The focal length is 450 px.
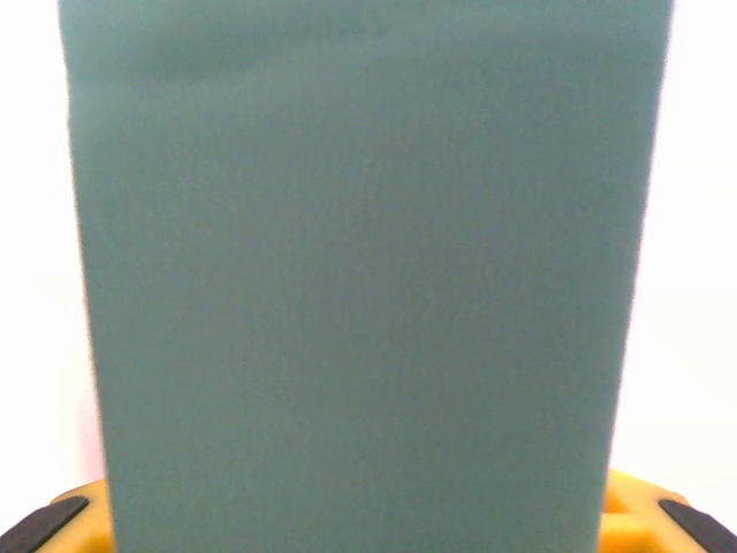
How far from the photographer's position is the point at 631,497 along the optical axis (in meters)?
0.065

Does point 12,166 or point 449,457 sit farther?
point 12,166

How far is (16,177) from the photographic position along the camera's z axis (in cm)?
9.5

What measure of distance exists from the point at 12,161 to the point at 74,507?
2.92 inches

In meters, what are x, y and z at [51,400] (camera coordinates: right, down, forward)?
(-0.075, 0.029, 0.105)

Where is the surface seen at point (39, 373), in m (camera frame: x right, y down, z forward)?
(-0.076, 0.023, 0.103)

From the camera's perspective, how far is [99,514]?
59 millimetres

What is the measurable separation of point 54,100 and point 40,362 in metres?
0.059

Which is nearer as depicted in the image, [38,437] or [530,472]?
[530,472]

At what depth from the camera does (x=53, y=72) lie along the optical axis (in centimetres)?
9.7

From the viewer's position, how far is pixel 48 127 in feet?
0.320

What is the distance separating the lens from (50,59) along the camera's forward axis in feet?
0.315

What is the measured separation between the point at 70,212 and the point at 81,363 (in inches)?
1.43

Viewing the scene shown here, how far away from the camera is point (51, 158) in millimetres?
99

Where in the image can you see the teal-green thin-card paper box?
(357, 277)

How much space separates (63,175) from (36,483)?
7.2 cm

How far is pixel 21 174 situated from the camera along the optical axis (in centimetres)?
9.5
